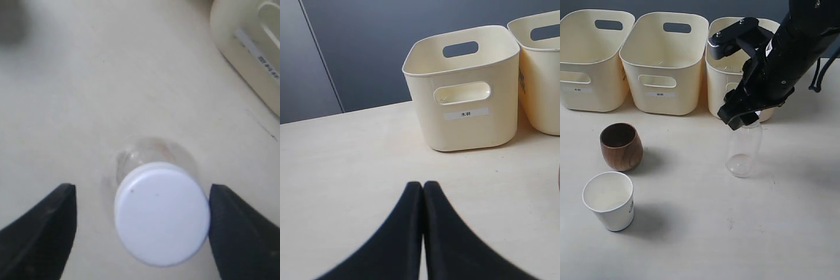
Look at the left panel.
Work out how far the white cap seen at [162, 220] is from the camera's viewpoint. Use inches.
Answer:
4.5
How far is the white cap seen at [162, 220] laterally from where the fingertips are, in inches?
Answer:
0.3 right
